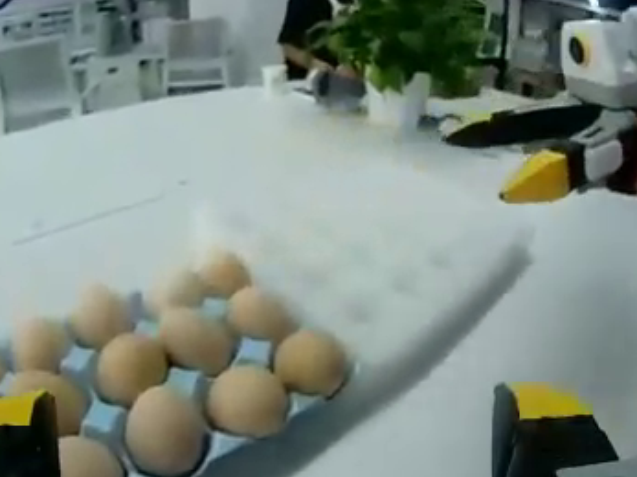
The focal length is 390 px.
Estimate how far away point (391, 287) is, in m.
0.286
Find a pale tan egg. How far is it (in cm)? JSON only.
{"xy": [201, 343], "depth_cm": 20.8}
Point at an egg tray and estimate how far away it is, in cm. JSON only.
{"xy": [105, 417], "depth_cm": 16.7}
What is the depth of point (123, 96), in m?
2.388
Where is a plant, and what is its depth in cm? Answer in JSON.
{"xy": [412, 26], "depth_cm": 65.6}
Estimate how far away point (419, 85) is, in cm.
73.9
